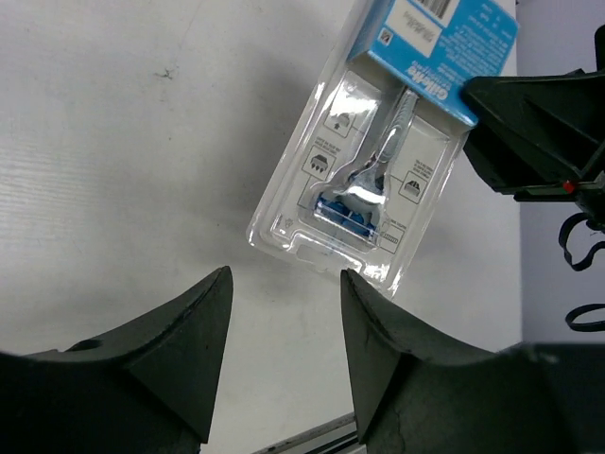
The range from the camera to the surface at 223,424 is 282 millimetres.
The range from the camera to the surface at 440,377 is 45 millimetres.
Along the camera's viewing axis, the surface at 323,356 is 355 millimetres out.
Measured from the camera, the surface at 555,207 is 729 millimetres away.
Looking through the camera, the surface at 337,60 is about 205 millimetres away.
The depth of the surface at 87,95 is 226 millimetres.
